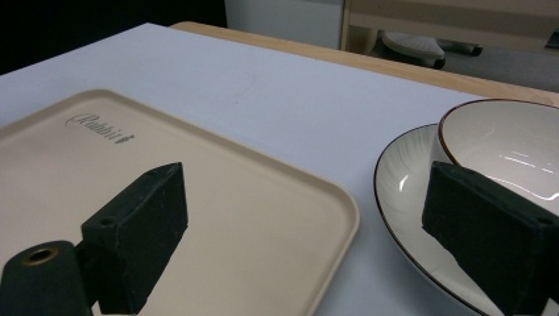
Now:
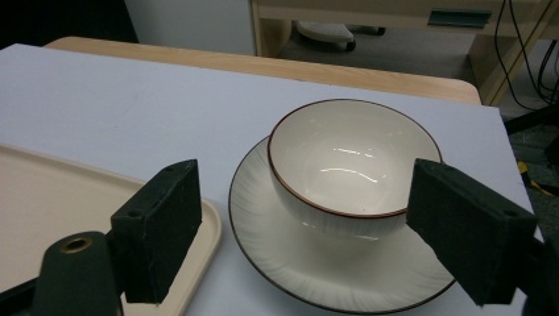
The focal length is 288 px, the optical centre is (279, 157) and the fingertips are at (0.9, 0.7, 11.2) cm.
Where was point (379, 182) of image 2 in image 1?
[549, 201]
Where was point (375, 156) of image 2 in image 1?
[554, 172]
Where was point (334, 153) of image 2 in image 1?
[503, 161]
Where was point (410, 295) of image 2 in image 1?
out of view
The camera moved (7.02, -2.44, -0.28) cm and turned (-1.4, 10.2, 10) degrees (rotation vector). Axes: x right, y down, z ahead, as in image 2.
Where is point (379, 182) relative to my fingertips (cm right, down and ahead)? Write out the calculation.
Match in image 1: (549, 201)
Lens distortion: small
With the camera's turn undone = (549, 201) rotated by (1.4, -10.2, -10) degrees = (468, 151)
Shift in x = 468 - 379 = 89 px
Pixels from centre = 468 - 279 = 189 px
Depth = (focal length * move right - pixels from centre * move ahead) / shift = (288 * 7.02 - 189 * (-0.28)) / 89 = (2021.76 - (-52.92)) / 89 = 2074.68 / 89 = 23.3 cm
Right of the camera = (x - centre x) * depth / focal length = (379 - 279) * 23.3 / 288 = 8.1 cm
Down from the camera = (y - centre y) * depth / focal length = (182 - 157) * 23.3 / 288 = 2.0 cm
Offset = (right, down, depth) - fingertips = (8.1, 2.0, 23.3) - (0.9, 0.7, 11.2) = (7.2, 1.3, 12.1) cm
Would the fingertips close on that exact spot? no
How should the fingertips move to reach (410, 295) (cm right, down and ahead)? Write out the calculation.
Match in image 1: out of view, so can't triangulate
Depth: about 17.1 cm
Right of the camera: about 7.9 cm
Down from the camera: about 8.3 cm
Offset = (right, down, depth) - fingertips = (7.9, 8.3, 17.1) - (0.9, 0.7, 11.2) = (7.0, 7.6, 5.9) cm
Would the fingertips close on that exact spot? no
